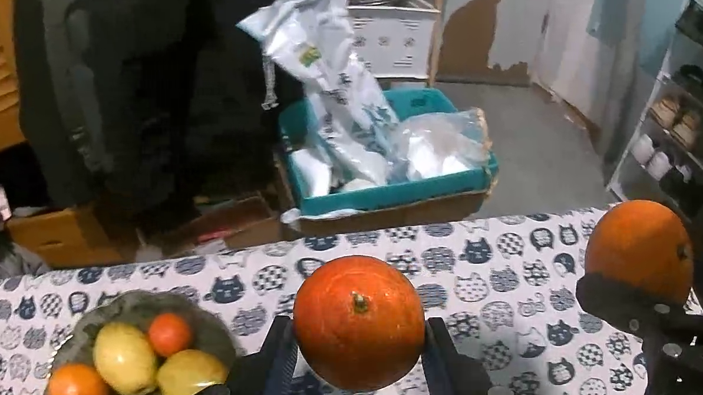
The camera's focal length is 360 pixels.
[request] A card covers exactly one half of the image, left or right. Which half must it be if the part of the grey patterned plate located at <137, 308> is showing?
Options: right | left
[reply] right
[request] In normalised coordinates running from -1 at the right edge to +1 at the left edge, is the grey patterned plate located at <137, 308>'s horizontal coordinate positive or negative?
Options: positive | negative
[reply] positive
